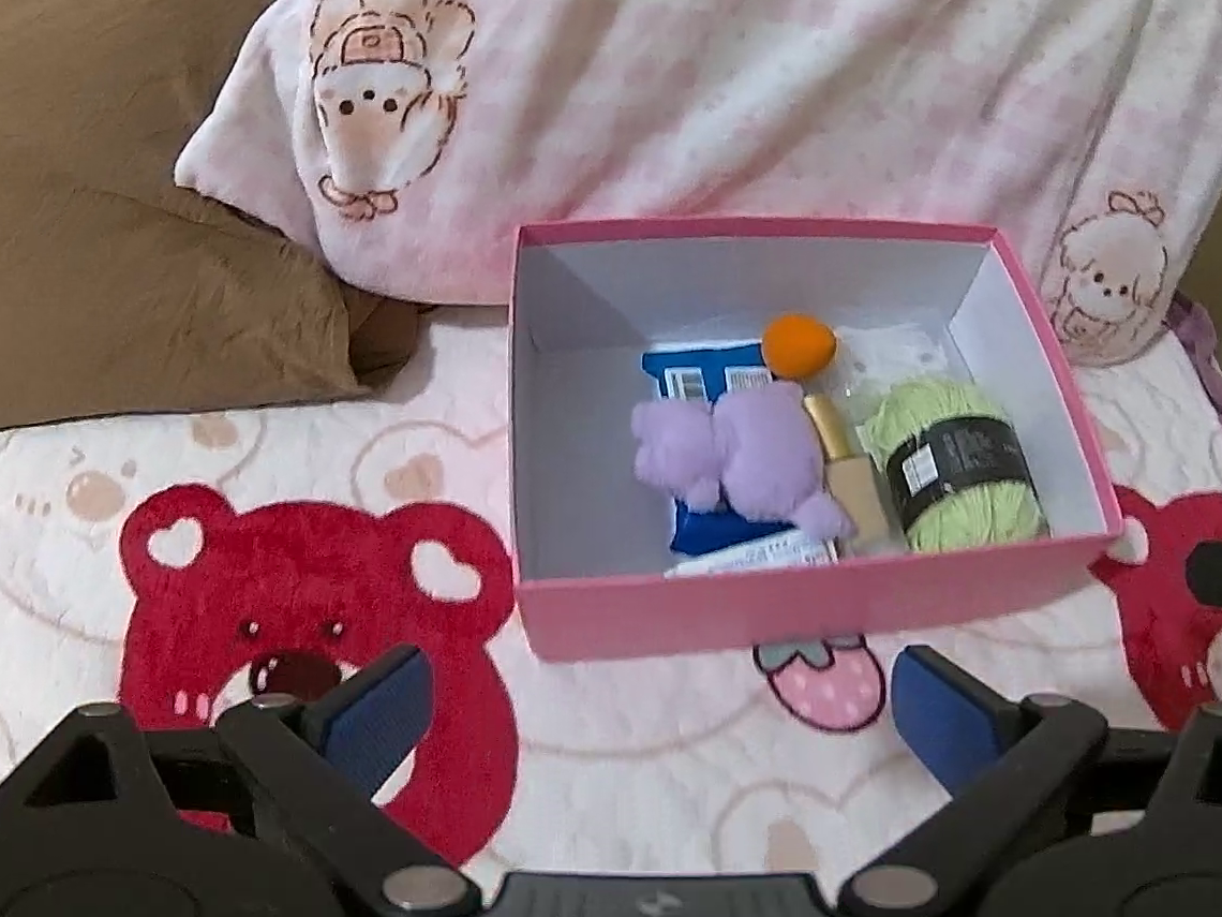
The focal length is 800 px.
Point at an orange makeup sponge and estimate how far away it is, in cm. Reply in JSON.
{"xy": [800, 344], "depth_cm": 45.5}
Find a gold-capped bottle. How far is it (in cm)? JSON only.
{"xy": [846, 478], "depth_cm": 43.2}
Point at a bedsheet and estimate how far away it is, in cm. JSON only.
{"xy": [112, 505], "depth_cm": 42.2}
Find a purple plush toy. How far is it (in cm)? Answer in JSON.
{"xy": [733, 457], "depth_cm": 41.3}
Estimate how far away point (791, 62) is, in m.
0.393
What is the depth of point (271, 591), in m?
0.406
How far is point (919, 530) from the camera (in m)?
0.411
